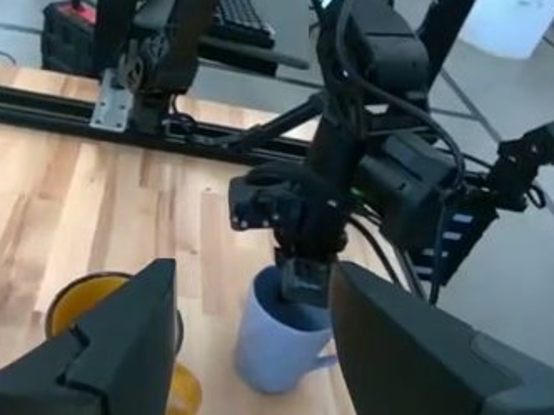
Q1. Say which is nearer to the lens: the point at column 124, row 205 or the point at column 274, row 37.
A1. the point at column 124, row 205

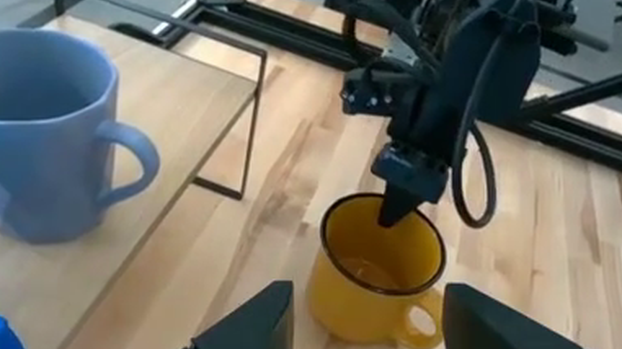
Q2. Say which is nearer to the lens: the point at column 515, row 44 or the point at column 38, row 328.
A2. the point at column 38, row 328

